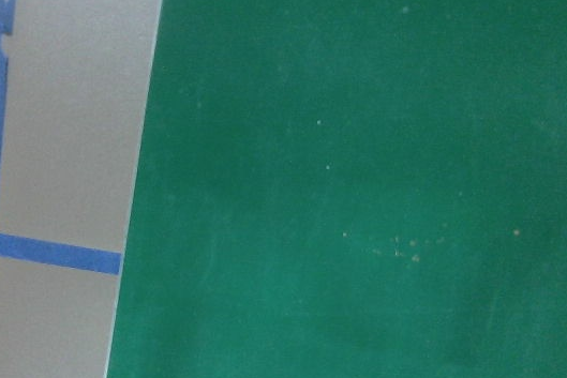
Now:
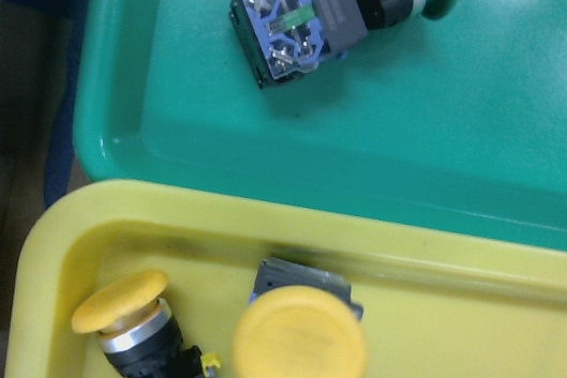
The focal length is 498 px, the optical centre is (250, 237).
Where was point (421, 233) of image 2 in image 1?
out of view
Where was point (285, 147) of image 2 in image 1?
out of view
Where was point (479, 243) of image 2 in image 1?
out of view
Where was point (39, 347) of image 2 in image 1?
out of view
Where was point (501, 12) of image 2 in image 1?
out of view
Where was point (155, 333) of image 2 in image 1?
out of view
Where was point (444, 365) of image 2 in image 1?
out of view
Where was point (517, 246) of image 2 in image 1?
out of view
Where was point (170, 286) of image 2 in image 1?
out of view
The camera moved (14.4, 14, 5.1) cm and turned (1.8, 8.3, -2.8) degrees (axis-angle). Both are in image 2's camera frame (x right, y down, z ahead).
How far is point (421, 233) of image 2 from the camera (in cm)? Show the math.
In image 1: out of view, so can't triangulate
Estimated depth ≈ 19.6 cm
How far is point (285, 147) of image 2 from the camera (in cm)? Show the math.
In image 1: out of view, so can't triangulate
Estimated depth ≈ 21.0 cm
